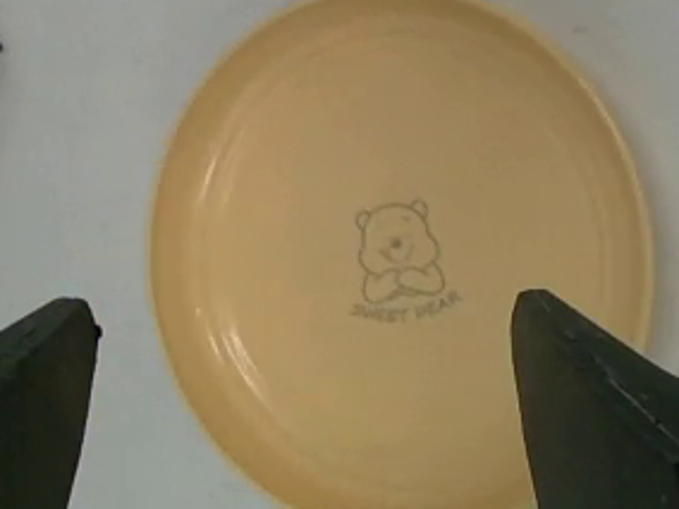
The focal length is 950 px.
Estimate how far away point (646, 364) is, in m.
0.109
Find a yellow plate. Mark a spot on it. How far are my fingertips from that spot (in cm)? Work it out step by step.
Where the fingertips would meet: pixel (301, 313), depth ≈ 14.9 cm
Yellow plate: pixel (395, 161), depth ≈ 35.7 cm
Ahead = object depth - fingertip depth = 35.7 - 14.9 = 20.8 cm
Right of the fingertips ≈ 2.8 cm
Down from the fingertips ≈ -3.0 cm
Total distance = √(ahead² + right² + down²) = √(20.8² + 2.8² + (-3.0)²) = 21.2 cm
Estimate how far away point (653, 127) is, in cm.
31.3
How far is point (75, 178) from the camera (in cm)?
46.0
